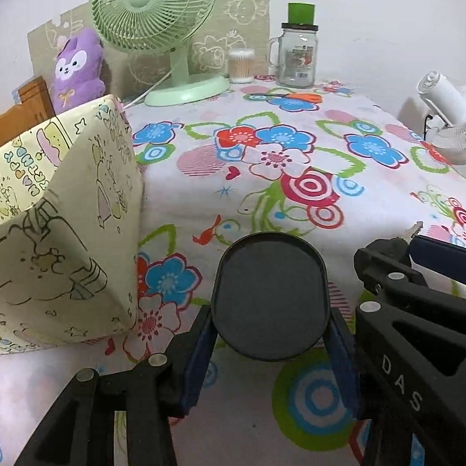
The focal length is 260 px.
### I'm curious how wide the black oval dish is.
55mm

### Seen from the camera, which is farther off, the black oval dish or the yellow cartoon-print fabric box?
the black oval dish

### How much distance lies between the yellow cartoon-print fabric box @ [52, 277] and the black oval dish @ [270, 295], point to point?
99mm

